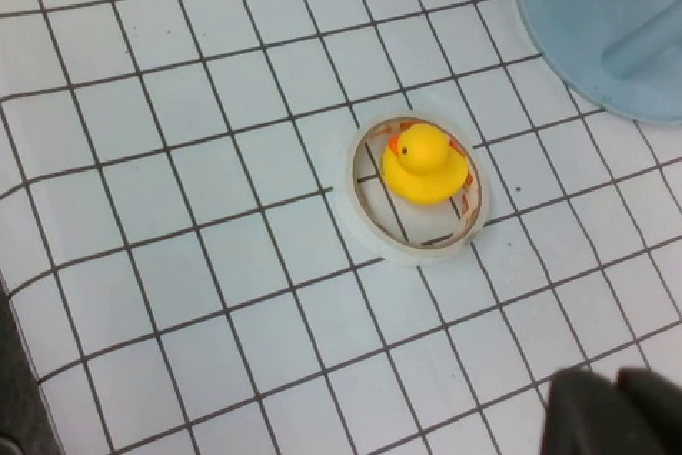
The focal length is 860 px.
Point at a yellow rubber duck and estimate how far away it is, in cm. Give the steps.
Pixel: (425, 169)
Endpoints: (393, 137), (450, 195)
Size in the image = √((450 - 393)² + (195 - 137)²) = 81 px
Real size ≈ 4.7 cm
Depth = focal length · real size / size in the image = 860 · 4.7 / 81 = 49.9 cm
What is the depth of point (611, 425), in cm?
9.5
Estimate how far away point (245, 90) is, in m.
0.497
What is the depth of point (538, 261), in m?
0.518
